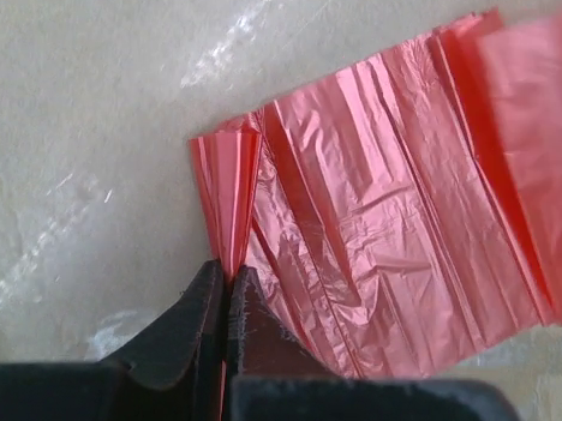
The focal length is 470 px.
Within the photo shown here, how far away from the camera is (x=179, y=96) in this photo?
14.2 centimetres

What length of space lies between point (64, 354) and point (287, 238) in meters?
0.083

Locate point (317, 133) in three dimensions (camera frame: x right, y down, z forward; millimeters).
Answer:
(11, -24, 148)

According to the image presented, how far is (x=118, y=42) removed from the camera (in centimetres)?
13.6

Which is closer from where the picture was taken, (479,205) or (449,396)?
(449,396)

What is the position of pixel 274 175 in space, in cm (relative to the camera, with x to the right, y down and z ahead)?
(-0.2, -1.1, 14.8)

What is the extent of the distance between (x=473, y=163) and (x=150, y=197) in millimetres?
106

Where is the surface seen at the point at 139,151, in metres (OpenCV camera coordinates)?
(-0.044, -0.018, 0.143)

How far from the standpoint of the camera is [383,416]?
1.29 inches

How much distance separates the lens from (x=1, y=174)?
138 millimetres

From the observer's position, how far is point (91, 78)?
137mm

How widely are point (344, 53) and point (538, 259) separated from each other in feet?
0.316

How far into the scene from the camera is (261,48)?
14.3 centimetres

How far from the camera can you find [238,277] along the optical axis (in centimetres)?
13.0

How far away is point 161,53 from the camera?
0.455 ft

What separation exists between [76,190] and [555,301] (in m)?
0.166

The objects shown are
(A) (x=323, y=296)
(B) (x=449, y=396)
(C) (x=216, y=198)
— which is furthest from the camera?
(A) (x=323, y=296)

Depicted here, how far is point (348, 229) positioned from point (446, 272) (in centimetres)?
3.8

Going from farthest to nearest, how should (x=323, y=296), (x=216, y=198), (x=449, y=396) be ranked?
(x=323, y=296) > (x=216, y=198) > (x=449, y=396)

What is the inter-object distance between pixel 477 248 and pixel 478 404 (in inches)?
5.42

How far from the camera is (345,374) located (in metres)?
0.161
